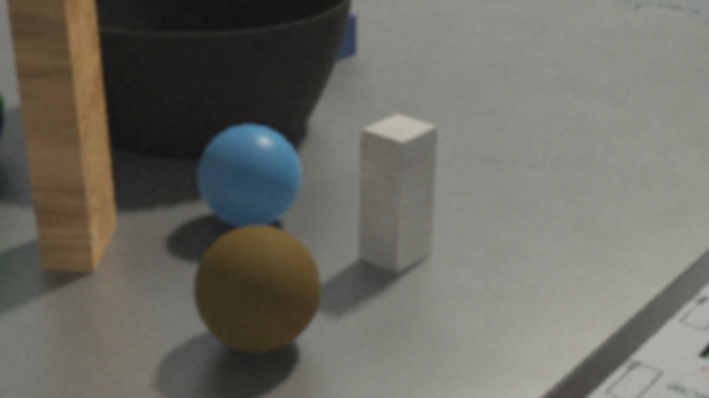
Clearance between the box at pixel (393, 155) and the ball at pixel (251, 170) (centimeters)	5.4 centimetres
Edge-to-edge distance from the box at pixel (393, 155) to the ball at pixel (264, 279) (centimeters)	7.5 centimetres
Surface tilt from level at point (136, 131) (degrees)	65 deg
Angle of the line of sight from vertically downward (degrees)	65 deg
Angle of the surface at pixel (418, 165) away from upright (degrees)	0 deg
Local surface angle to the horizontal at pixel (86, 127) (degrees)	89 deg
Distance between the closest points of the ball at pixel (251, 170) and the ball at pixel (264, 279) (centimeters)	8.2 centimetres
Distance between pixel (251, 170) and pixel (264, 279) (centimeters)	14.6 centimetres
